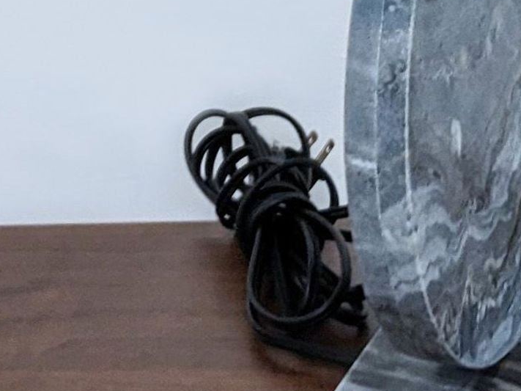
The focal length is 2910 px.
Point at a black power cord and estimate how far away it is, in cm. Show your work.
Pixel: (281, 227)
Endpoints: (228, 113), (339, 364)
Size in the image = sqrt((339 - 228)**2 + (364 - 113)**2) = 274 px
Physical size ~ 11.9 cm
Distance = focal length * physical size / size in the image = 2910 * 11.9 / 274 = 126.4 cm
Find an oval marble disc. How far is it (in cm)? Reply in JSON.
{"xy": [468, 74], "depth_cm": 109.3}
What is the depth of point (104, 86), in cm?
142.9
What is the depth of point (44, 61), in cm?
142.9
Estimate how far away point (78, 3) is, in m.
1.419
